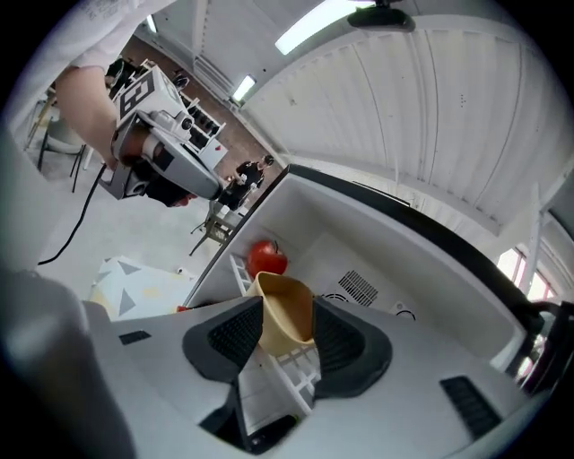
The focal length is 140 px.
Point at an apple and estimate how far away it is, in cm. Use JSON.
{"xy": [266, 257], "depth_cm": 24.2}
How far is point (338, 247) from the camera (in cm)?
33.5
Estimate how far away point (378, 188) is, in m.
2.415
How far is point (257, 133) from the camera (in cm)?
337.8
